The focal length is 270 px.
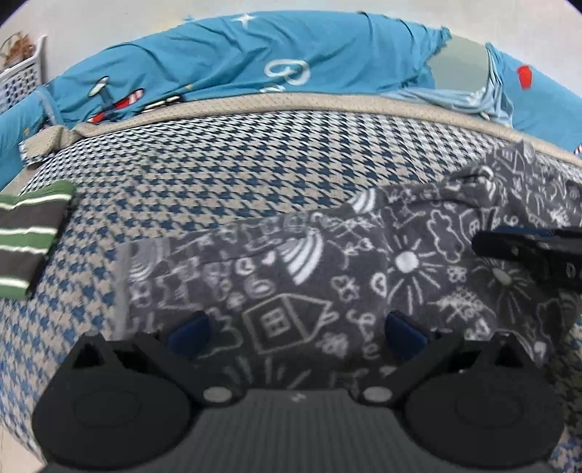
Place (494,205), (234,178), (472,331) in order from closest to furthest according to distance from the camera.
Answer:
(472,331) < (494,205) < (234,178)

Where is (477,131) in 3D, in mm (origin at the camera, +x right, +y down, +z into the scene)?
(316, -212, 367)

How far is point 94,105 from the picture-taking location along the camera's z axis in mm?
402

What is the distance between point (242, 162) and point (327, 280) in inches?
7.79

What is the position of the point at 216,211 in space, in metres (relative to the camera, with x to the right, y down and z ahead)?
(-0.079, -0.039, 0.254)

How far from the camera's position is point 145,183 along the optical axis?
28.5 centimetres

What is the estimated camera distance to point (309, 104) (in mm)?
386

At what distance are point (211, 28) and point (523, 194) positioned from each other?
1.693ft

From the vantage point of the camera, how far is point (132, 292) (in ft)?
0.494

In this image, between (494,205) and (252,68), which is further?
(252,68)

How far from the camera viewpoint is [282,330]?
146 mm

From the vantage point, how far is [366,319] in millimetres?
147

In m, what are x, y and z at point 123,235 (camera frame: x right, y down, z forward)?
(-0.176, -0.017, 0.235)

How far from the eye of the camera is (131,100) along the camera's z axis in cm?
40.9

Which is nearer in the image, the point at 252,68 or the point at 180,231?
the point at 180,231

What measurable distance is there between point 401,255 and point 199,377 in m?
0.159

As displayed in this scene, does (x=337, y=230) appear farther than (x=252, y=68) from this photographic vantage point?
No

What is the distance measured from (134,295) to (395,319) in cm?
15.5

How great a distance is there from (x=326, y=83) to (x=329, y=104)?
4.6 cm

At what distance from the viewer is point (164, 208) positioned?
0.257 meters

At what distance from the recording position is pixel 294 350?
0.439ft

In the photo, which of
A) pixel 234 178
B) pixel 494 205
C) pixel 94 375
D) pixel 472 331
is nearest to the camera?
pixel 94 375

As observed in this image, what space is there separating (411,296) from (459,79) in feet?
1.448
